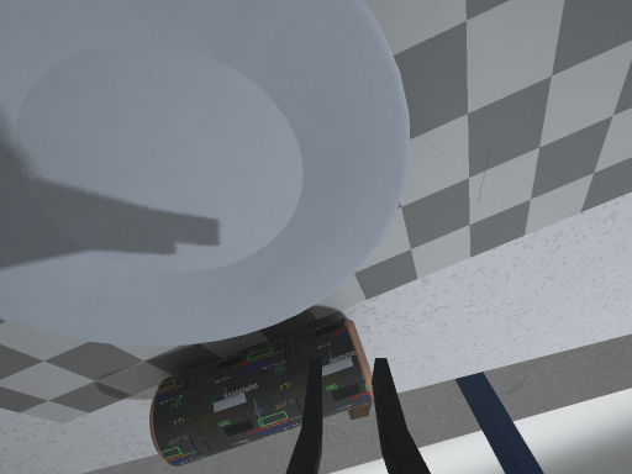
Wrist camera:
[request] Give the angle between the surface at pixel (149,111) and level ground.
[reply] 0°
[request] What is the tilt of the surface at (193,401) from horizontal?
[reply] 80°
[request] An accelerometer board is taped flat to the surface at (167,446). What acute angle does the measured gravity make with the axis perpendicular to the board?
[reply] 38°
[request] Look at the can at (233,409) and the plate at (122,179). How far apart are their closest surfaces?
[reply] 33 mm
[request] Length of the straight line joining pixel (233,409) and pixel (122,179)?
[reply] 140 mm
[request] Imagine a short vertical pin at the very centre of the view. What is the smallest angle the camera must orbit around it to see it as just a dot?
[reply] 45°
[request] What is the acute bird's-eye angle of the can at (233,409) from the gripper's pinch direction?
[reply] 13°
